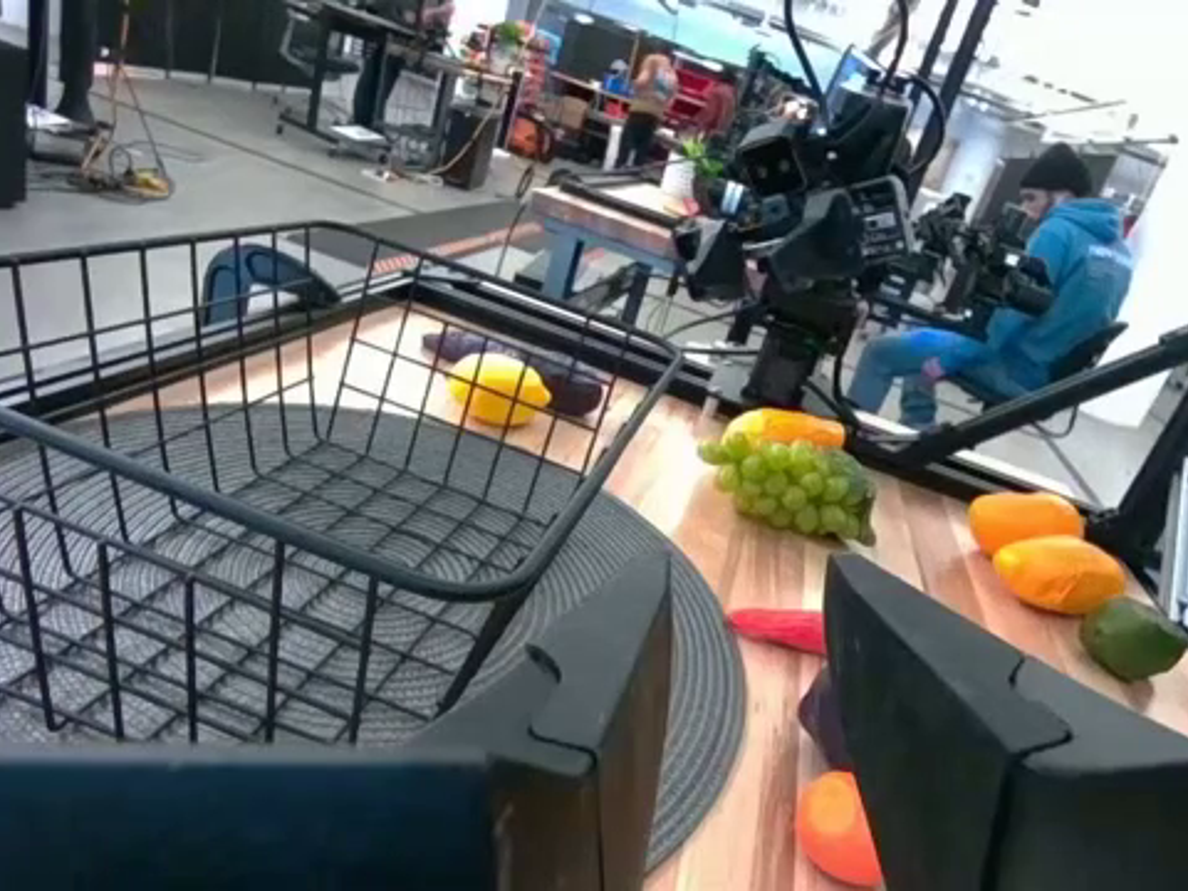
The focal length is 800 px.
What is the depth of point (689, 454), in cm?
63.9
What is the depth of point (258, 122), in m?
4.614
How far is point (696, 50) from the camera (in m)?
4.002
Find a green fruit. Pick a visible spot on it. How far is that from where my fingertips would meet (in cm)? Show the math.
Where the fingertips would meet: at (762, 592), depth ≈ 11.0 cm
Green fruit: at (1132, 639), depth ≈ 52.5 cm
Forward = object depth − fingertip depth = 52.5 − 11.0 = 41.5 cm
Right of the fingertips ≈ 28.3 cm
Down from the fingertips ≈ 10.5 cm
Straight-line distance = √(forward² + right² + down²) = √(41.5² + 28.3² + 10.5²) = 51.3 cm
